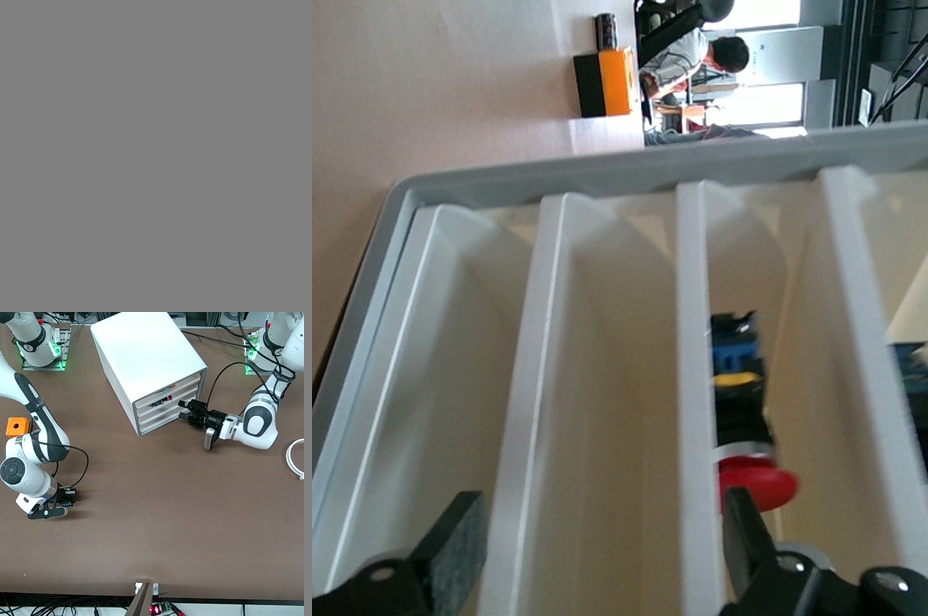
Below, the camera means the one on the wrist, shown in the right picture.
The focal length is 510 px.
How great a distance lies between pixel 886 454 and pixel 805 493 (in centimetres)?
8.9

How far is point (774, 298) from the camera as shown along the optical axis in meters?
0.309

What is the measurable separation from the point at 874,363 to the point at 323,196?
0.754 feet

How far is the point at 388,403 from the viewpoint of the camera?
0.215 metres

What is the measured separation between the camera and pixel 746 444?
0.621 ft

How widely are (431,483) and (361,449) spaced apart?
52 mm

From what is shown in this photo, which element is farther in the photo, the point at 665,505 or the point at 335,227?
the point at 665,505

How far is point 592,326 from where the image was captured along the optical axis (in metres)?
0.320

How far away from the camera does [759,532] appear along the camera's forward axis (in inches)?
4.88

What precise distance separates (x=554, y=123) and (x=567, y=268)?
359 mm

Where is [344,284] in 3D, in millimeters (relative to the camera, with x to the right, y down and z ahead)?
(-122, -10, 230)

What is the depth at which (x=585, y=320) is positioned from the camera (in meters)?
0.297

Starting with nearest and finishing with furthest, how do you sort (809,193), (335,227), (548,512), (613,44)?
(548,512) → (335,227) → (809,193) → (613,44)

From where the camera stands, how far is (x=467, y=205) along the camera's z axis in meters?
0.269

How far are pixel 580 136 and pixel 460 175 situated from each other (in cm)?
43.6

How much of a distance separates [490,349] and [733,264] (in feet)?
0.514

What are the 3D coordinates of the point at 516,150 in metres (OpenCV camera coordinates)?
(-0.089, -0.136, 0.445)

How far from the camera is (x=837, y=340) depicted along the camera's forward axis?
0.208 m

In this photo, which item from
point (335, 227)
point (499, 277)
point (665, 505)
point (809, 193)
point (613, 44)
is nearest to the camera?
point (335, 227)

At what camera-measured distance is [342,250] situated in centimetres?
23.0

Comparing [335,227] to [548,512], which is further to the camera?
[335,227]

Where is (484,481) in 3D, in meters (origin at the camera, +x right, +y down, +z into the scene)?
(-0.081, 0.104, 0.306)

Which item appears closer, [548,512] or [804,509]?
[548,512]
